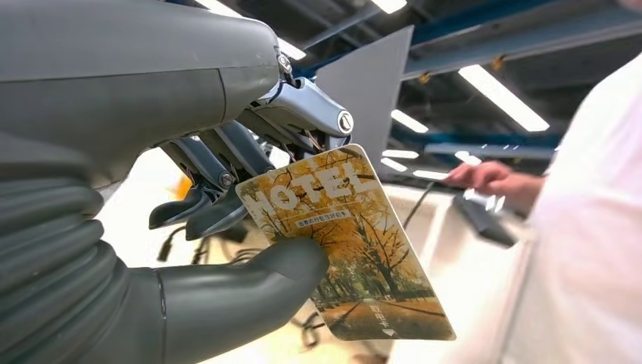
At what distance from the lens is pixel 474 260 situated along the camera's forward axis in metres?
0.414

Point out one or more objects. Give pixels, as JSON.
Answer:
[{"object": "room key", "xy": [349, 243]}]
